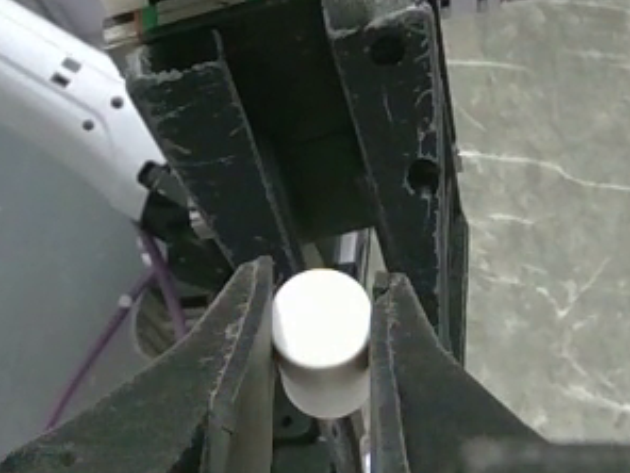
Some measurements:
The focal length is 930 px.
pixel <9, 418>-the white cap seen at <320, 329> closer to camera - the white cap seen at <320, 329>
pixel <330, 333>-pixel <422, 201> closer to camera - pixel <330, 333>
pixel <254, 399>-pixel <482, 18> closer to camera - pixel <254, 399>
pixel <179, 431>-pixel <556, 111> closer to camera - pixel <179, 431>
3D distance between pixel <482, 18> and pixel <330, 333> - 58.0 centimeters
the white cap seen at <320, 329> to pixel <422, 201> dist - 7.9 centimeters
